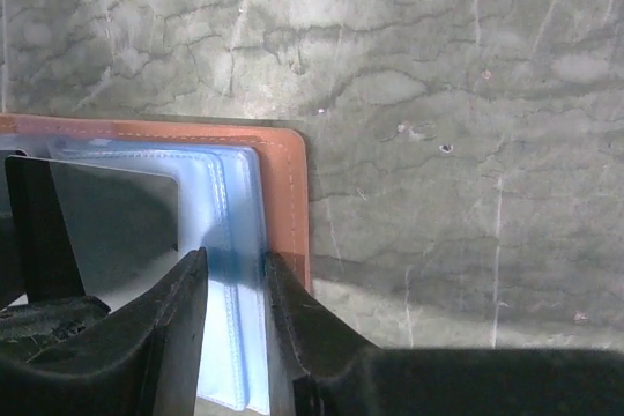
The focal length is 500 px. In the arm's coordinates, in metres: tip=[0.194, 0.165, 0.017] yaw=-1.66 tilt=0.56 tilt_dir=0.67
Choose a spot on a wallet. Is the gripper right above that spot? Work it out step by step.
Wallet: at (208, 178)
Going straight down, the gripper lands at: (235, 259)
Error right in the picture ≈ -0.008 m
Error up in the picture ≈ 0.025 m
Picture right, in the arm's axes = (cos(yaw), sin(yaw)) = (cos(-1.66), sin(-1.66)) = (-0.089, -0.996)
Picture up, in the arm's axes = (-sin(yaw), cos(yaw)) = (0.996, -0.089)
Move = error right × picture right + error up × picture up = -0.008 × (-0.089, -0.996) + 0.025 × (0.996, -0.089) = (0.026, 0.006) m
Goal = tip + move = (0.194, 0.165) + (0.026, 0.006) = (0.220, 0.171) m
Distance to move = √(0.026² + 0.006²) = 0.027 m
Lined up (within 0.02 m)? 0.027 ≥ 0.02, so no
